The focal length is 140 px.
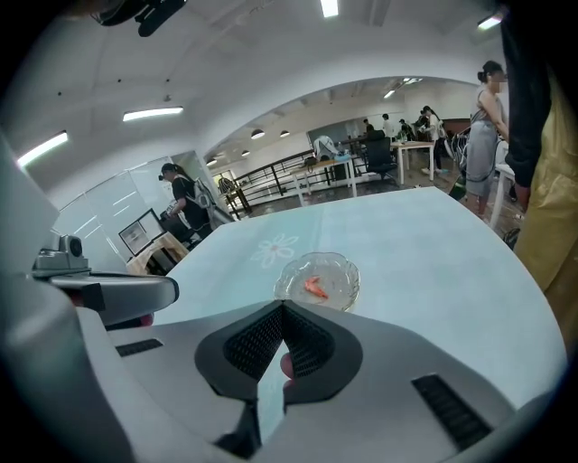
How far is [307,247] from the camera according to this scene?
0.373 metres

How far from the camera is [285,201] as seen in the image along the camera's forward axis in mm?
3283

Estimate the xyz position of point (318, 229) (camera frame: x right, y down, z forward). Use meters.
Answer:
(0.099, -0.009, 0.427)

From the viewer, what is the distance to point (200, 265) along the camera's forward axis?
49.3cm

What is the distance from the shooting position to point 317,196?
8.995 feet

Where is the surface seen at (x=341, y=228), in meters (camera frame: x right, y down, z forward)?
(0.162, -0.011, 0.389)

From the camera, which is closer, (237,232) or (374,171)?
(237,232)

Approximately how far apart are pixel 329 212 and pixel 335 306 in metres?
0.352

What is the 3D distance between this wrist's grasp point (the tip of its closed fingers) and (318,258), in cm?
20.2

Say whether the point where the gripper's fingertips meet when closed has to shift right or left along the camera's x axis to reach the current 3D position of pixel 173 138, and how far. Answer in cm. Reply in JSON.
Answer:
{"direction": "left", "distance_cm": 284.1}

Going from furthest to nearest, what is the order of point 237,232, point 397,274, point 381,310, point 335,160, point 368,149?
point 368,149, point 335,160, point 237,232, point 397,274, point 381,310

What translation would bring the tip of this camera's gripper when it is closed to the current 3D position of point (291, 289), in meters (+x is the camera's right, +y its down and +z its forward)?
(0.016, 0.064, 0.158)

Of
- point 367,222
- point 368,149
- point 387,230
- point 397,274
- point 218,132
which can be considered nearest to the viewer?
point 397,274

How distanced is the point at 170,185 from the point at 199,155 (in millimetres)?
1235

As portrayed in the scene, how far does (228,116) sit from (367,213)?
147.91 inches

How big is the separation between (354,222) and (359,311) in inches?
10.81

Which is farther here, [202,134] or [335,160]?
[202,134]

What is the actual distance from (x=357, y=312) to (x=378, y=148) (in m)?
2.817

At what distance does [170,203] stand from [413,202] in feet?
12.593

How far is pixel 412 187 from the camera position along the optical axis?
175.3 centimetres

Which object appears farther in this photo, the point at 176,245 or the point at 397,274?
the point at 176,245

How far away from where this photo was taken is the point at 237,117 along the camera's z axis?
8.166 feet

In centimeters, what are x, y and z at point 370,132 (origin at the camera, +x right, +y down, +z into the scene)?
(156.5, -186.0, 199.9)

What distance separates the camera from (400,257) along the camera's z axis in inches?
9.15

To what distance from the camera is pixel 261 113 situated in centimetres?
234.6

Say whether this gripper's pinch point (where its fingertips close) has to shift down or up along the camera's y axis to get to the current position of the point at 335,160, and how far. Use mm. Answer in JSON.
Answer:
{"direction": "up", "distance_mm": 1080}

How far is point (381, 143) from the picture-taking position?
1.897 meters
